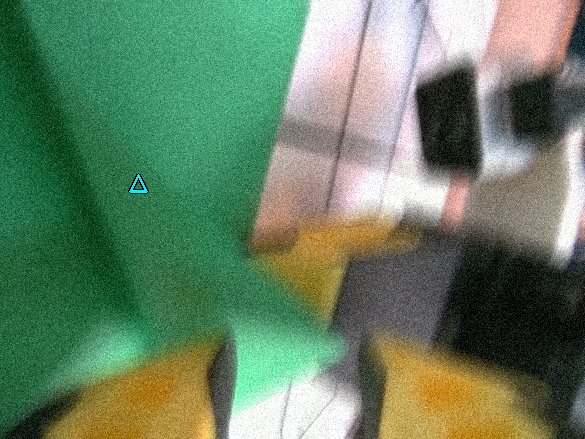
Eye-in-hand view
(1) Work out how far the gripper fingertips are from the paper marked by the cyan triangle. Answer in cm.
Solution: approx 5.7 cm
